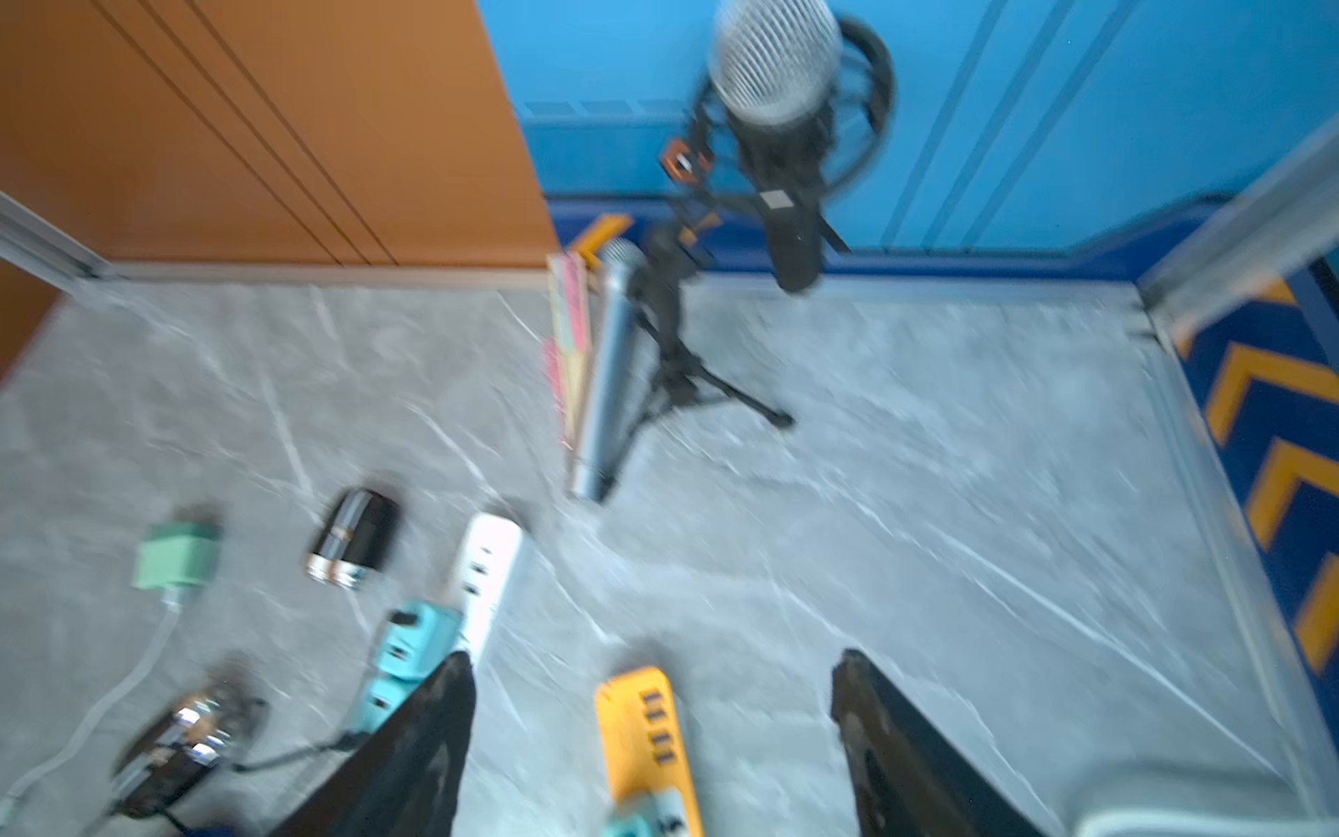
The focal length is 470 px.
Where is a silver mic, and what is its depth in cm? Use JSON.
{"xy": [588, 480], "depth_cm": 36.5}
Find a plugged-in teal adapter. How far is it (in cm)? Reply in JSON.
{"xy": [178, 550], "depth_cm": 37.8}
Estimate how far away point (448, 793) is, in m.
0.085
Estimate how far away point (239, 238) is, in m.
0.526
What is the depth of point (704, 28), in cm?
30.9
